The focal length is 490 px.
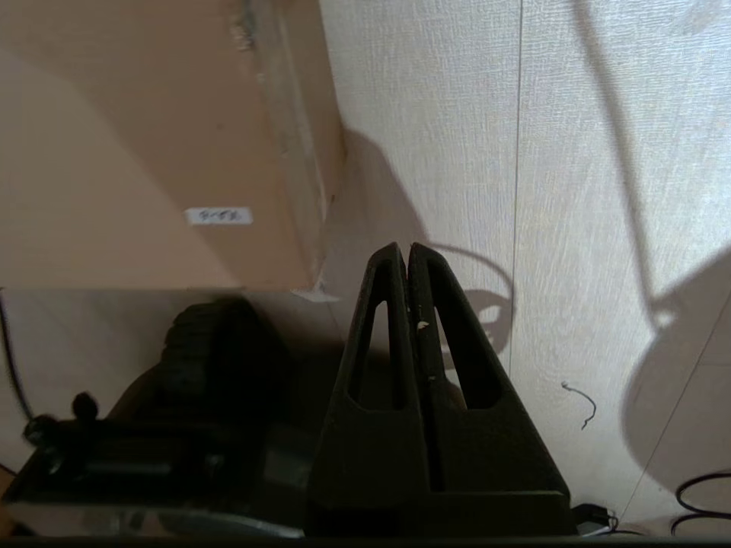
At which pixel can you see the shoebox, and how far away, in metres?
(81, 144), 0.263 metres

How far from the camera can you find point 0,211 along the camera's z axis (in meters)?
0.301

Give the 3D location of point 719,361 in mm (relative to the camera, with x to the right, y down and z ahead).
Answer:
(359, 89, 494)

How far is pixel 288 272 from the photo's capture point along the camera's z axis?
0.998 feet

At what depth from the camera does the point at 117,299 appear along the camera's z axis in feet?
1.983

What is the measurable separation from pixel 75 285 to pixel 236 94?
19.4 centimetres

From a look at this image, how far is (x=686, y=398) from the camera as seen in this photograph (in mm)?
547

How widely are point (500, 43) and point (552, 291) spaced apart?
23.8 cm

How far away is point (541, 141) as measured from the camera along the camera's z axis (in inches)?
14.64

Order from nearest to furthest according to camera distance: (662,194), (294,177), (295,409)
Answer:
(294,177)
(662,194)
(295,409)

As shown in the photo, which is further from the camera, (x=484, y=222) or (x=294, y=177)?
(x=484, y=222)

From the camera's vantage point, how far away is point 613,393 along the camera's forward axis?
564mm

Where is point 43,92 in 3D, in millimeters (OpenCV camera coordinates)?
(-162, -91, 246)

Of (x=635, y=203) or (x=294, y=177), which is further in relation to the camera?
(x=635, y=203)

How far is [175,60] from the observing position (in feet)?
0.746

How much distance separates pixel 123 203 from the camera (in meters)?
0.285

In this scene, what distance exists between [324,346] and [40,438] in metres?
0.292

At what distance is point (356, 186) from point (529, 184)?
143 mm
